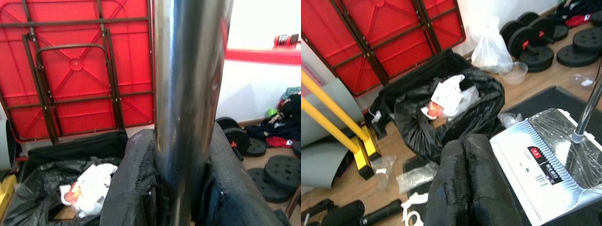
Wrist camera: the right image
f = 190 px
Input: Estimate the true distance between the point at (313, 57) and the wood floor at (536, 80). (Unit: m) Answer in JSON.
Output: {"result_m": 1.291}
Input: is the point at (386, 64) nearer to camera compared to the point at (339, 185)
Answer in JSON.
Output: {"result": false}
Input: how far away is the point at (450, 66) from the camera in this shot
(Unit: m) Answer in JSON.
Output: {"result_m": 1.087}
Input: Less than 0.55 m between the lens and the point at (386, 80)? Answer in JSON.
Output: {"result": false}
